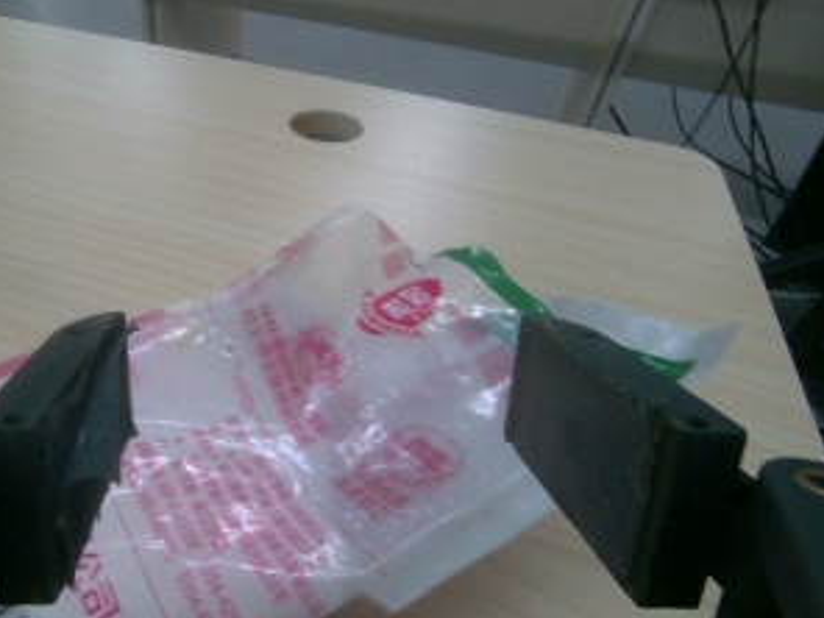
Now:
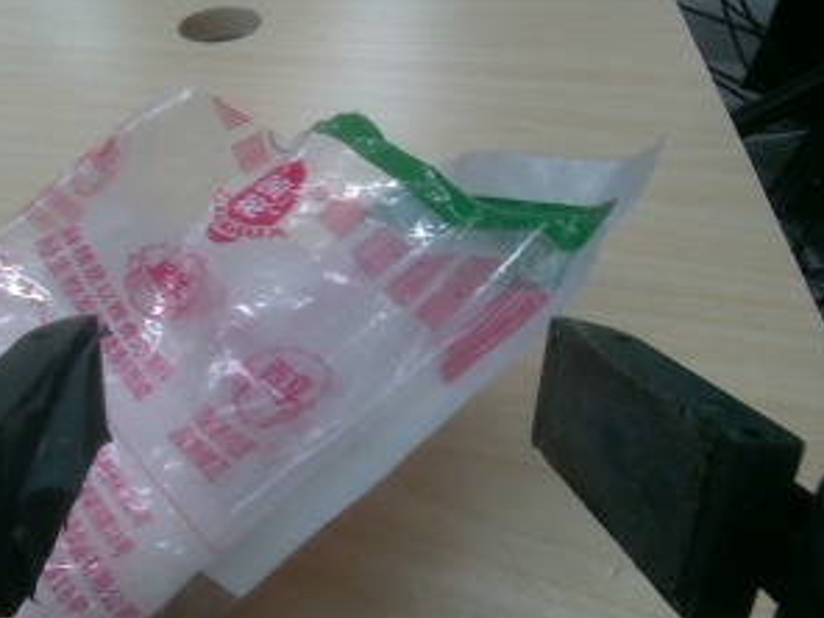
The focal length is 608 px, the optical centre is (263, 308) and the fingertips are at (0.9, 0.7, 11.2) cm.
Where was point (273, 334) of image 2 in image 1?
[414, 415]
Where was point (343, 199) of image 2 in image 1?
[471, 316]
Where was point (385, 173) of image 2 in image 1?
[504, 302]
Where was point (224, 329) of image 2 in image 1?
[373, 404]
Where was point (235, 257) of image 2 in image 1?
[382, 347]
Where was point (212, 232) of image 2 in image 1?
[362, 323]
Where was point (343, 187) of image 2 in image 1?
[471, 307]
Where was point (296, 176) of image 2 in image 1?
[434, 292]
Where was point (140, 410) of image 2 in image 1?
[303, 456]
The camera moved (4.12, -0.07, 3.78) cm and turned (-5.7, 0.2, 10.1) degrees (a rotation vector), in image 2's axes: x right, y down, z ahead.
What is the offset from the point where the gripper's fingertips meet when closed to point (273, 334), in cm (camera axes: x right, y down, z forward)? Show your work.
Match in image 1: (414, 415)
Lens distortion: small
Corrected for the turn = (414, 415) rotated by (5.7, -0.2, -10.1) degrees = (421, 326)
Shift in x = 421 - 273 = 148 px
Pixels from centre = 421 - 263 = 158 px
Depth = (focal length · move right - pixels from centre · move ahead) / shift = (608 · 4.12 - 158 · 3.78) / 148 = (2504.96 - 597.24) / 148 = 1907.72 / 148 = 12.9 cm
Right of the camera = (x - centre x) · depth / focal length = (273 - 263) · 12.9 / 608 = 0.2 cm
Down from the camera = (y - centre y) · depth / focal length = (334 - 308) · 12.9 / 608 = 0.6 cm
Offset = (right, down, depth) - fingertips = (0.2, 0.6, 12.9) - (0.9, 0.7, 11.2) = (-0.7, -0.1, 1.7) cm
Between the fingers? no
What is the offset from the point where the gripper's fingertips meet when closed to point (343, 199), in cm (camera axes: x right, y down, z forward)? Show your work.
Match in image 1: (471, 316)
Lens distortion: small
Corrected for the turn = (471, 316) rotated by (5.7, -0.2, -10.1) degrees = (463, 219)
Shift in x = 463 - 343 = 120 px
Pixels from centre = 463 - 263 = 200 px
Depth = (focal length · move right - pixels from centre · move ahead) / shift = (608 · 4.12 - 200 · 3.78) / 120 = (2504.96 - 756) / 120 = 1748.96 / 120 = 14.6 cm
Right of the camera = (x - centre x) · depth / focal length = (343 - 263) · 14.6 / 608 = 1.9 cm
Down from the camera = (y - centre y) · depth / focal length = (199 - 308) · 14.6 / 608 = -2.6 cm
Offset = (right, down, depth) - fingertips = (1.9, -2.6, 14.6) - (0.9, 0.7, 11.2) = (1.0, -3.3, 3.4) cm
Between the fingers? no
